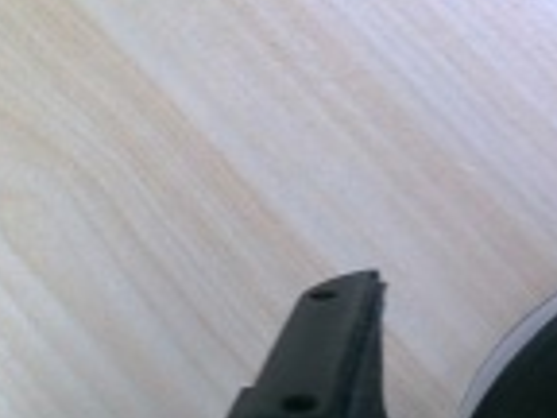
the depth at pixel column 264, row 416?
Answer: 7.5 cm
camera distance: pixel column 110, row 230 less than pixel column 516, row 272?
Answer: nope
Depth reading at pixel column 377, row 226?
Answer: 14.6 cm
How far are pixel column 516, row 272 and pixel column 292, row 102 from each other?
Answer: 4.9 cm
